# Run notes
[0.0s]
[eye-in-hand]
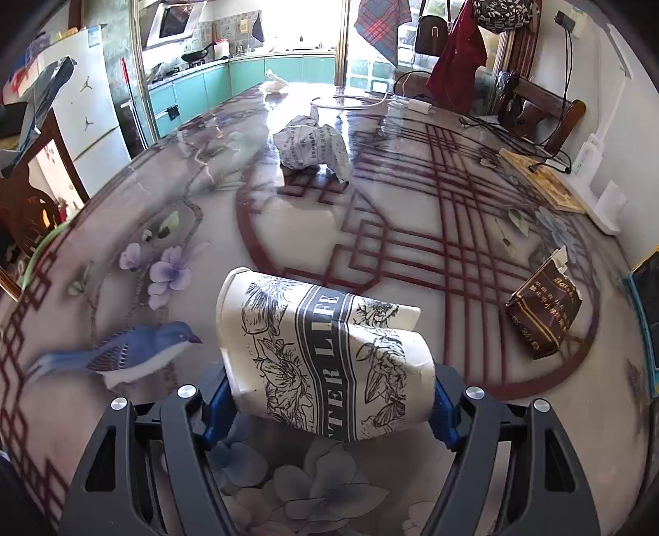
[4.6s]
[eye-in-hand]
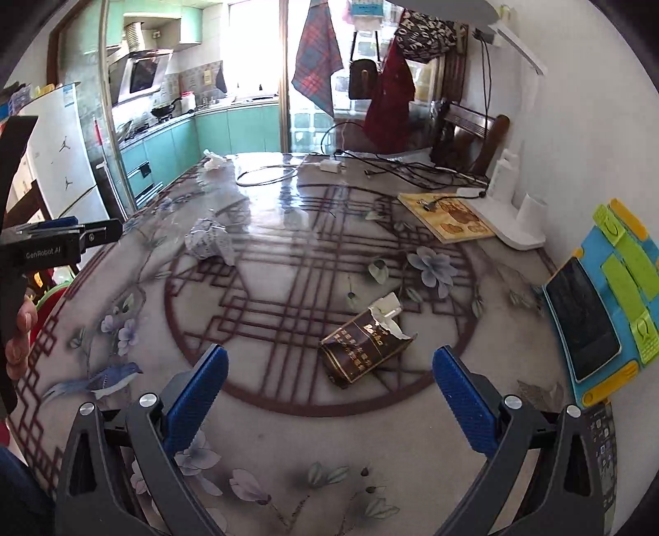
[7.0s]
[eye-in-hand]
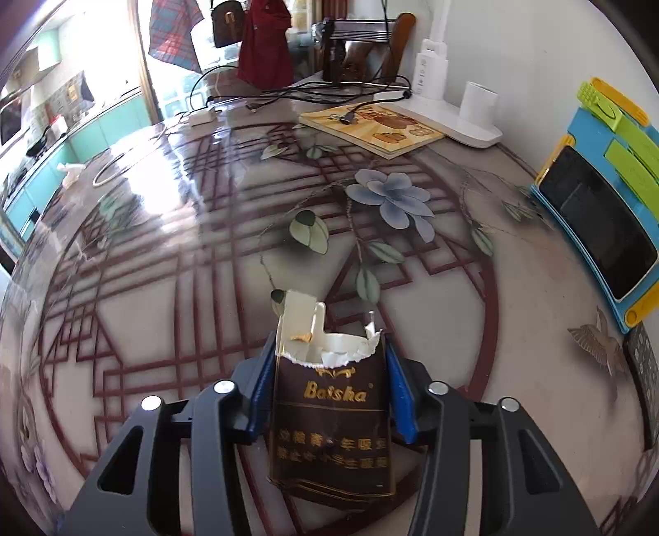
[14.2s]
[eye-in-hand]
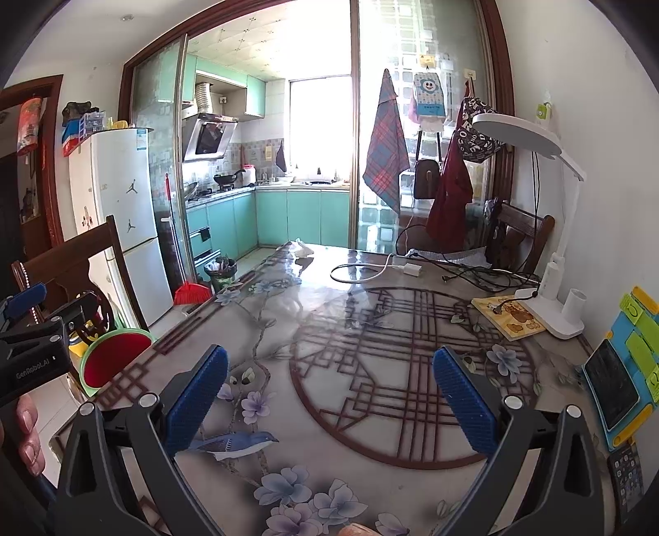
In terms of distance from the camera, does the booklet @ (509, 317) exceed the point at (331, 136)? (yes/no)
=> No.
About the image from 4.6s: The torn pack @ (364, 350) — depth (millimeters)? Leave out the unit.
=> 204
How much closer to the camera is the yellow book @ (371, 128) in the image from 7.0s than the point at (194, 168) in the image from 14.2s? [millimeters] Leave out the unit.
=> 2156
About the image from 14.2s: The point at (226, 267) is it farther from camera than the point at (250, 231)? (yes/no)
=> No.
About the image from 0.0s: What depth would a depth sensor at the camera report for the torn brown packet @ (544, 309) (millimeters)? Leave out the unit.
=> 118
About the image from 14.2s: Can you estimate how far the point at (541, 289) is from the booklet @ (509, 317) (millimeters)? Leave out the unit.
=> 170
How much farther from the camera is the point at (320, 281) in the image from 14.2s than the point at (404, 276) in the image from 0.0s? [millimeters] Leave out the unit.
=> 456
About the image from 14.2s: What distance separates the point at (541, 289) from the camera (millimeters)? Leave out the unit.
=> 485
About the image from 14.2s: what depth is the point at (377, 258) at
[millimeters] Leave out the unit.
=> 758
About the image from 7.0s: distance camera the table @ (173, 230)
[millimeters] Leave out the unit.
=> 179
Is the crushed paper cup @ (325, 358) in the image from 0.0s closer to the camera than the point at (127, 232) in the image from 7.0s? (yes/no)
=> Yes.
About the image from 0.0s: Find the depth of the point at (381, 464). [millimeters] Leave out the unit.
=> 94
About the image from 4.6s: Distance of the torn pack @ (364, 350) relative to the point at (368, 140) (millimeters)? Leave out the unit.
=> 1019
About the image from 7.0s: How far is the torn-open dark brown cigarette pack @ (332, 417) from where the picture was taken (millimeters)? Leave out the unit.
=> 84
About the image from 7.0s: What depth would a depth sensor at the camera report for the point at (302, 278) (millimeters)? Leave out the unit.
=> 153
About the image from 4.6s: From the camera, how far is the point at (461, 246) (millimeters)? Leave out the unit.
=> 362
